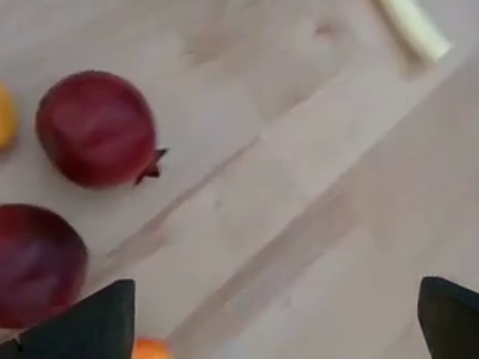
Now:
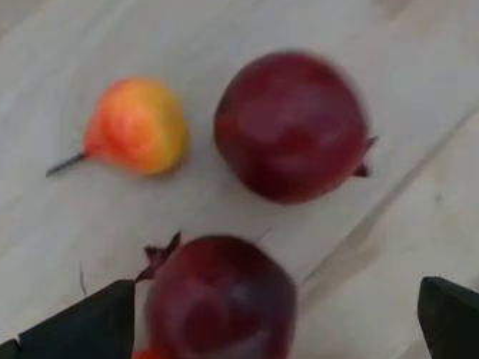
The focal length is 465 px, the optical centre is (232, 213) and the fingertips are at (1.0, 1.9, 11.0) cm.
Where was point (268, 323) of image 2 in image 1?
[57, 273]
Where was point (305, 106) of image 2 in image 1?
[108, 115]
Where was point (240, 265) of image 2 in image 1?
[40, 224]
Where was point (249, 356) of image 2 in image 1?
[38, 297]
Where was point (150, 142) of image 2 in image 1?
out of view
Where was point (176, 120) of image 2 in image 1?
[6, 111]
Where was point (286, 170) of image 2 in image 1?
[90, 162]
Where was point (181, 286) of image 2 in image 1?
out of view
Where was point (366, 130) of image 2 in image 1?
[155, 139]
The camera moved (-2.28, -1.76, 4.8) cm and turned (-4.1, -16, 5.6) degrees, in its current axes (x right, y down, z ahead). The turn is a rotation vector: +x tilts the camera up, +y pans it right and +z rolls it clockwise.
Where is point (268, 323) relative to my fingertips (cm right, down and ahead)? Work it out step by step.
Same point in image 1: (57, 273)
Lens distortion: small
With the camera's turn undone = (57, 273) rotated by (4.1, 16, -5.6) degrees = (200, 246)
Disparity in y = 246 - 323 = -77 px
Pixels from centre = 246 - 213 = 33 px
Depth = (focal length * move down - pixels from centre * move ahead) / disparity = (465 * (-1.76) - 33 * 4.8) / (-77) = (-818.4 - 158.4) / (-77) = -976.8 / (-77) = 12.7 cm
Right of the camera = (x - centre x) * depth / focal length = (268 - 232) * 12.7 / 465 = 1.0 cm
Down from the camera = (y - centre y) * depth / focal length = (323 - 213) * 12.7 / 465 = 3.0 cm
Offset = (right, down, depth) - fingertips = (1.0, 3.0, 12.7) - (1.0, 1.9, 11.0) = (0.0, 1.1, 1.7) cm
Would closing now pinch that exact spot? maybe
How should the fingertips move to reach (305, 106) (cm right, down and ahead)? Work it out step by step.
Same point in image 1: (108, 115)
Lens distortion: small
With the camera's turn undone = (108, 115) rotated by (4.1, 16, -5.6) degrees = (229, 90)
Disparity in x = 229 - 305 = -76 px
Pixels from centre = 229 - 232 = -3 px
Depth = (focal length * move right - pixels from centre * move ahead) / disparity = (465 * (-2.28) - (-3) * 4.8) / (-76) = (-1060.2 - (-14.4)) / (-76) = -1045.8 / (-76) = 13.8 cm
Right of the camera = (x - centre x) * depth / focal length = (305 - 232) * 13.8 / 465 = 2.2 cm
Down from the camera = (y - centre y) * depth / focal length = (106 - 213) * 13.8 / 465 = -3.2 cm
Offset = (right, down, depth) - fingertips = (2.2, -3.2, 13.8) - (1.0, 1.9, 11.0) = (1.2, -5.1, 2.8) cm
Would closing now pinch that exact spot? no
